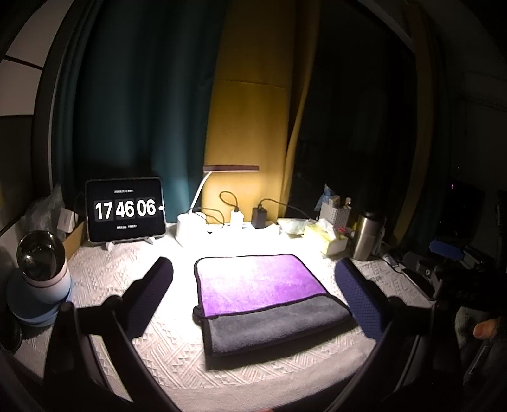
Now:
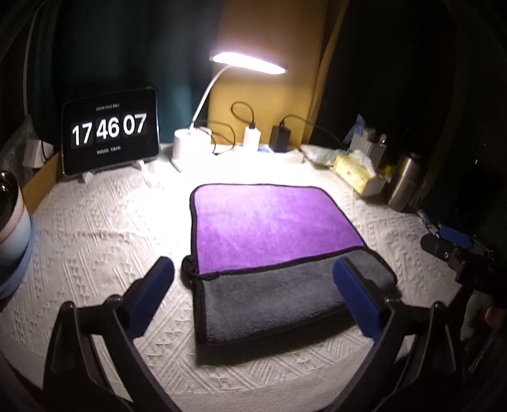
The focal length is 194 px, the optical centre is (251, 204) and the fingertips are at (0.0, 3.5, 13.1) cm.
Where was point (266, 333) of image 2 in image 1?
[250, 348]
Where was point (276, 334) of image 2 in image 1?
[256, 349]
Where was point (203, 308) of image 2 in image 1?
[209, 333]
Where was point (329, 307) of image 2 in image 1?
[293, 332]
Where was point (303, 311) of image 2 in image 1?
[273, 334]
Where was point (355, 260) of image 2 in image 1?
[316, 302]
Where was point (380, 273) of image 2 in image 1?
[337, 309]
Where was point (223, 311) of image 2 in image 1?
[222, 336]
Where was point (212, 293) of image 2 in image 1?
[214, 326]
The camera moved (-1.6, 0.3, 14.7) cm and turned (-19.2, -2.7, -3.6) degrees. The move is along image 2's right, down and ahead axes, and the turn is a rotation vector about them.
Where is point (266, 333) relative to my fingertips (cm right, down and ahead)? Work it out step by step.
Match in image 1: (250, 348)
Lens distortion: too large to triangulate
Depth by eye ≈ 17.1 cm
Right of the camera ≈ 1.5 cm
Down from the camera ≈ 13.5 cm
From the fingertips = (right, down, depth) - fingertips = (1.5, 13.5, 17.1) - (0.0, 3.5, 13.1) = (1.5, 10.0, 4.0) cm
Would the fingertips close on that exact spot? no
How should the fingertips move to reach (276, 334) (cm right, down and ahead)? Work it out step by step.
Match in image 1: (256, 349)
Lens distortion: too large to triangulate
Depth by eye ≈ 18.6 cm
Right of the camera ≈ 2.8 cm
Down from the camera ≈ 14.9 cm
From the fingertips = (right, down, depth) - fingertips = (2.8, 14.9, 18.6) - (0.0, 3.5, 13.1) = (2.8, 11.4, 5.5) cm
Would the fingertips close on that exact spot? no
